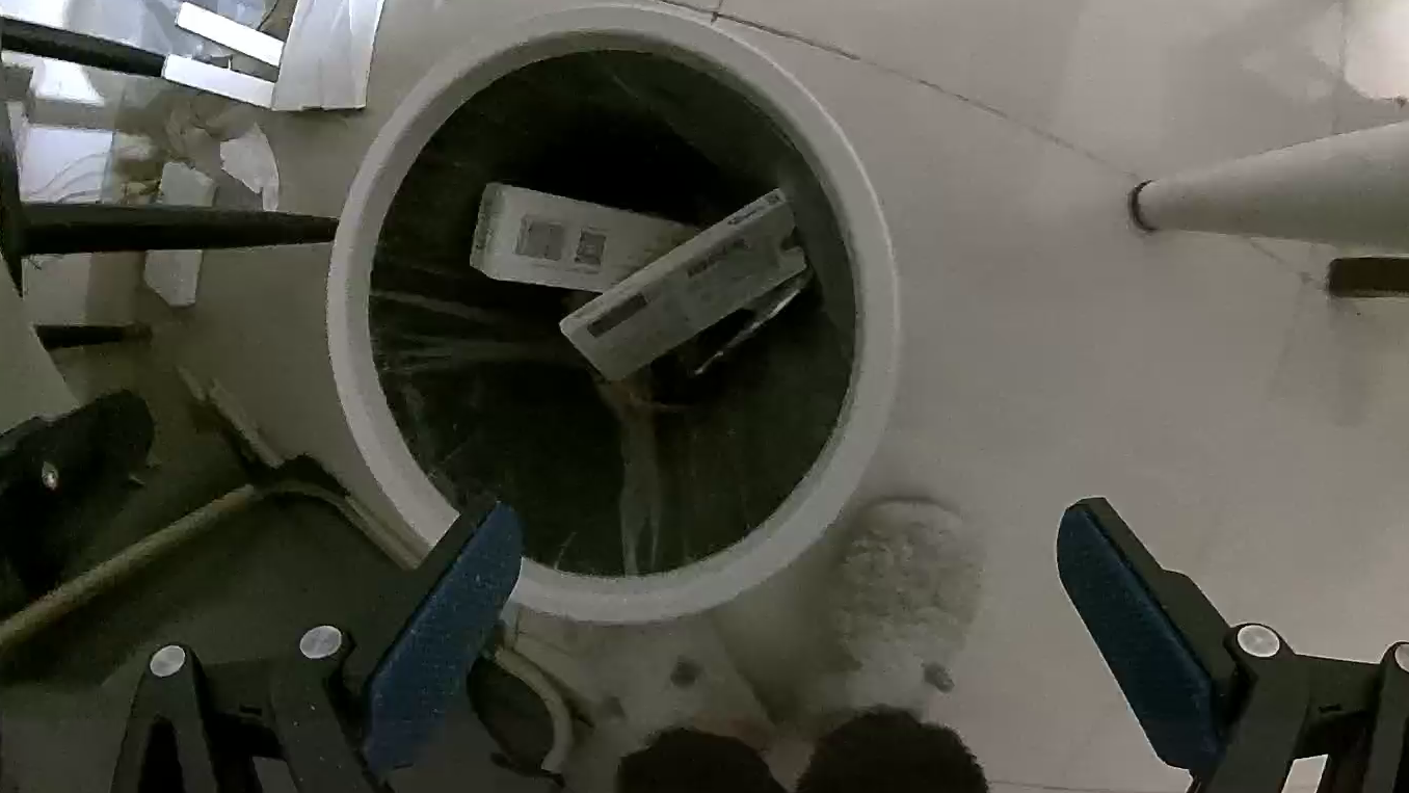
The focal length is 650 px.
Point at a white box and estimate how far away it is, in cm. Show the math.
Position in the image: (531, 235)
Endpoints: (572, 288), (591, 204)
Span in pixels = √((591 − 572)² + (288 − 204)²) = 86 px
Physical span ≈ 4.1 cm
Distance from the camera = focal length × physical span ÷ span in pixels = 650 × 4.1 ÷ 86 = 31.0 cm
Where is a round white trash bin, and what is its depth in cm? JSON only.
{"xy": [681, 94], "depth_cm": 25.2}
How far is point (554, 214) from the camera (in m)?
0.287
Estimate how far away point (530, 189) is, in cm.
28.0
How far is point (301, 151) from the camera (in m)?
0.480
